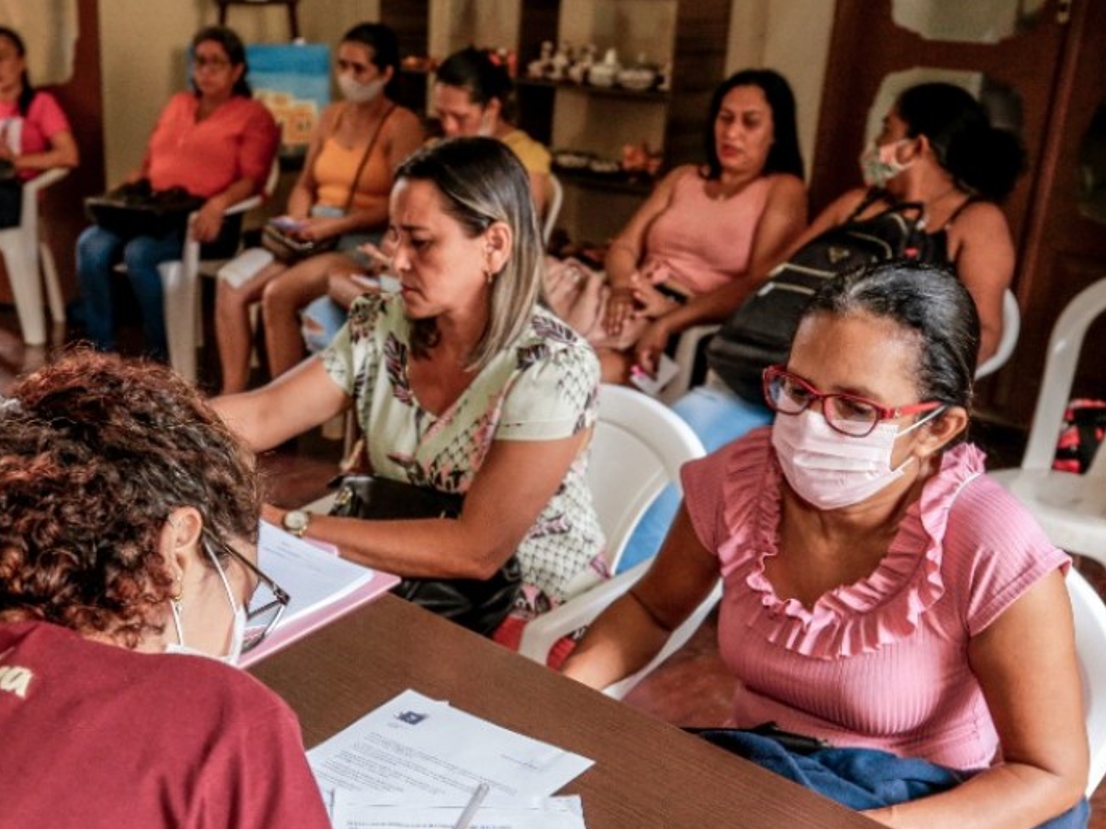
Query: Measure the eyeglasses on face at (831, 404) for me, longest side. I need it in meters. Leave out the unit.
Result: 0.14
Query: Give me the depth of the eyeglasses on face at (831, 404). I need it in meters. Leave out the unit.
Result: 1.61
